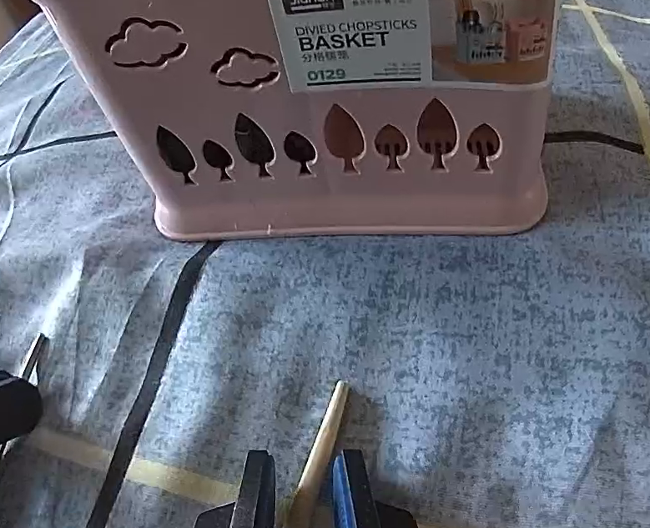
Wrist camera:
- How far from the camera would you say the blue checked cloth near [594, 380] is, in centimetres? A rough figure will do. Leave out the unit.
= 12
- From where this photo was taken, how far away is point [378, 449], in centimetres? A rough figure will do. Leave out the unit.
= 12
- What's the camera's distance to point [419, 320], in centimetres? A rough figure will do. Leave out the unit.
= 15
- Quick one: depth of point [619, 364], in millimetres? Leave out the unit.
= 124
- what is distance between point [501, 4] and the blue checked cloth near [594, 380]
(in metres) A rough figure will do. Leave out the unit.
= 0.10
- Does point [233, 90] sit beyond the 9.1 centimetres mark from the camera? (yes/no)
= yes
